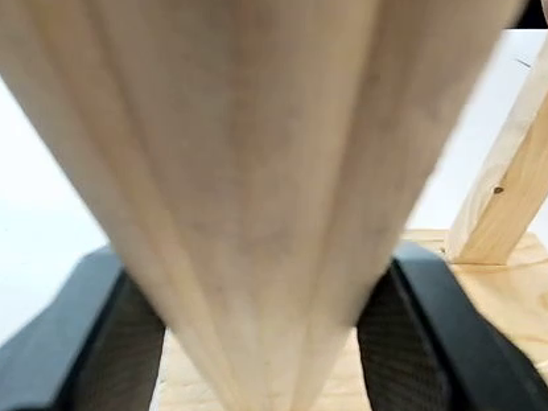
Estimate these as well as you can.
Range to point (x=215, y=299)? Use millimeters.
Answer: 68 mm
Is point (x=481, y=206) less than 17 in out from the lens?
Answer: Yep
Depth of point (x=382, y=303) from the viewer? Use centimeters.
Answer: 7 cm
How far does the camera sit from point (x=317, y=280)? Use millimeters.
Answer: 66 mm
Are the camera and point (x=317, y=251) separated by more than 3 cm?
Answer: Yep
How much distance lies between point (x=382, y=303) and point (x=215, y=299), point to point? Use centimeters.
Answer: 3 cm
